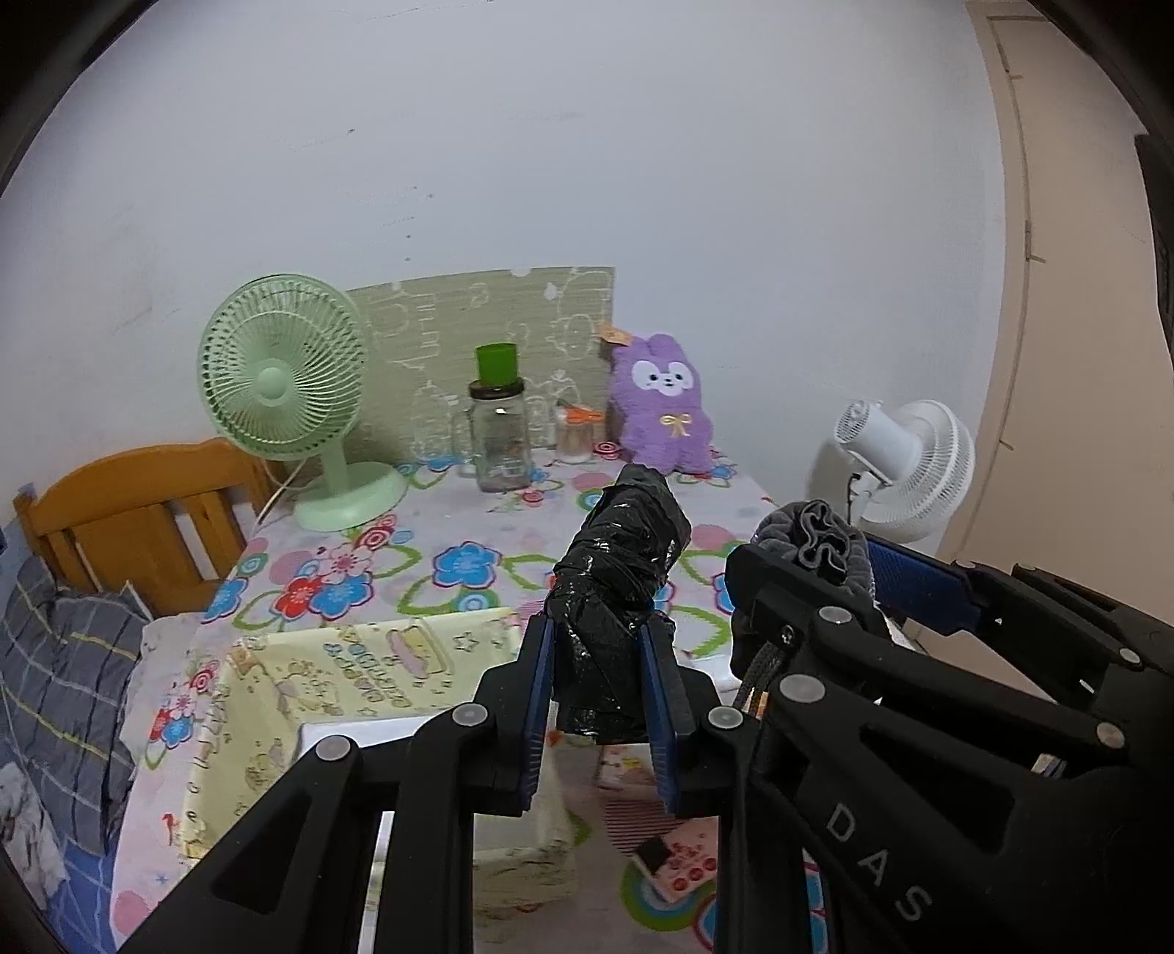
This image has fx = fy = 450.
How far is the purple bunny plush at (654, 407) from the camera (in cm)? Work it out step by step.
True size ≈ 12.8 cm
Opposite edges: (612, 412), (702, 403)
Size in pixels = √((702 - 612)² + (412 - 403)²) = 90 px
Distance = focal length · true size / size in pixels = 450 · 12.8 / 90 = 64.0 cm
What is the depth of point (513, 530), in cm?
50.2
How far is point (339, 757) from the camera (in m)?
0.061
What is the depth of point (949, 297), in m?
0.718
